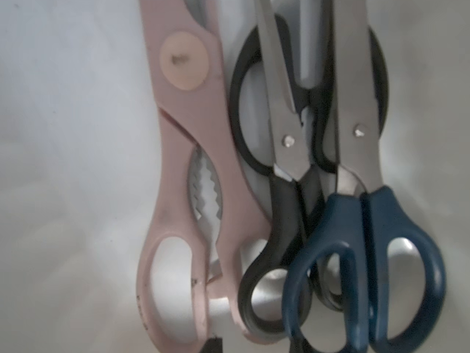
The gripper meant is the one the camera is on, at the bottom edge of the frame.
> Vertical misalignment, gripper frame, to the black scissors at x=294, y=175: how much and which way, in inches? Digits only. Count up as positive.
2.2
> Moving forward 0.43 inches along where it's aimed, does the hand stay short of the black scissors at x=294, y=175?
yes
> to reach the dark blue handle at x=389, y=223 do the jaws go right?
yes
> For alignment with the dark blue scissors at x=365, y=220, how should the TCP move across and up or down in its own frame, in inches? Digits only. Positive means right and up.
1.6, 1.7
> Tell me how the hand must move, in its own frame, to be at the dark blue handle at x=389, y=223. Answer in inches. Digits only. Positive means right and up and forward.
2.0, 1.7, 0.7
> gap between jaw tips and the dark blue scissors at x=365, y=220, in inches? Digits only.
2.4
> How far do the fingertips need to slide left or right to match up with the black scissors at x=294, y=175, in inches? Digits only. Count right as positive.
0.5
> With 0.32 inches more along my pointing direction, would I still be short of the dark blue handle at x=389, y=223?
yes
